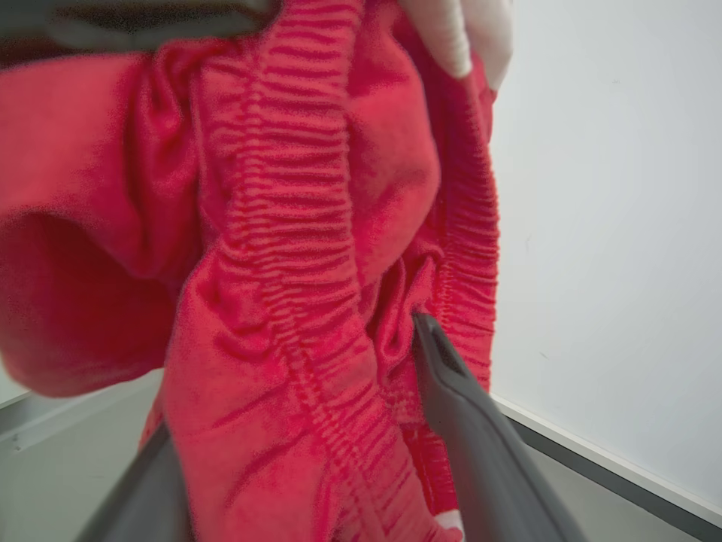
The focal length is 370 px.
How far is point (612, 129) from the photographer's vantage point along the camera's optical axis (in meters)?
0.498

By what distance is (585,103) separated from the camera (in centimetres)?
50.9

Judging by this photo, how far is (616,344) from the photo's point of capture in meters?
0.568

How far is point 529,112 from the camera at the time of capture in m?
0.556

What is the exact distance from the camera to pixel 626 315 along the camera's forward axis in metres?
0.548

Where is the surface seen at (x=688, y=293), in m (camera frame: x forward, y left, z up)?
(0.492, -0.432, -0.029)

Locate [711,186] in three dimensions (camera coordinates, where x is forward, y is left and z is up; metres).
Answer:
(0.449, -0.417, 0.101)

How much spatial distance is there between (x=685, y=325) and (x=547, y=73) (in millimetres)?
392

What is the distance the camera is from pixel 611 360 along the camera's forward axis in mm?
579

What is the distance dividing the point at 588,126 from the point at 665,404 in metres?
0.423

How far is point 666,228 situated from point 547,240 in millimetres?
148

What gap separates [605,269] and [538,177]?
0.167 meters

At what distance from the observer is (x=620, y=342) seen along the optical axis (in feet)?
1.849

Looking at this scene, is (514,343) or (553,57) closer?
(553,57)

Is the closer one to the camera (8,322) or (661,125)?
(8,322)

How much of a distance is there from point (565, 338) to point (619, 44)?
0.415m

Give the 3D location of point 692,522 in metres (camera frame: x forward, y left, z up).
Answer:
(0.536, -0.516, -0.388)

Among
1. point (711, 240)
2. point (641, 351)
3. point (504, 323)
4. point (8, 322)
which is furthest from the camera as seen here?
point (504, 323)

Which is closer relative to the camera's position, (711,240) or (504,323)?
(711,240)

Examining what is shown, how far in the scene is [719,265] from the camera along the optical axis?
463 mm

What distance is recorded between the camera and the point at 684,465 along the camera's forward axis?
21.54 inches

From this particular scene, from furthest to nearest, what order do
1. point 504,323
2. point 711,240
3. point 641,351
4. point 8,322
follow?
1. point 504,323
2. point 641,351
3. point 711,240
4. point 8,322

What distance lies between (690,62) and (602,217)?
195 millimetres
